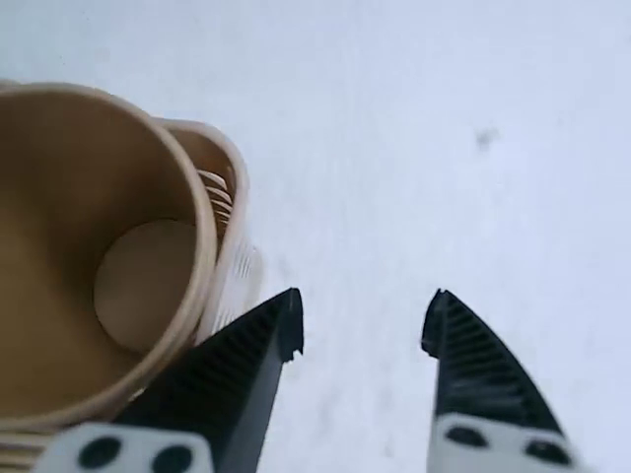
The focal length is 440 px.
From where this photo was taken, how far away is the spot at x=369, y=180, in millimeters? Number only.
276
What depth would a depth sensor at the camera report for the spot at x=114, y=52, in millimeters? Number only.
276
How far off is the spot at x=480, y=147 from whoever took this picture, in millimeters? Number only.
287
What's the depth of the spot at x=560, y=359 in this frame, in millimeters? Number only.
267
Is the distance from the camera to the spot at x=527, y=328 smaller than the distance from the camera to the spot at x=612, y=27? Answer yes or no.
Yes.
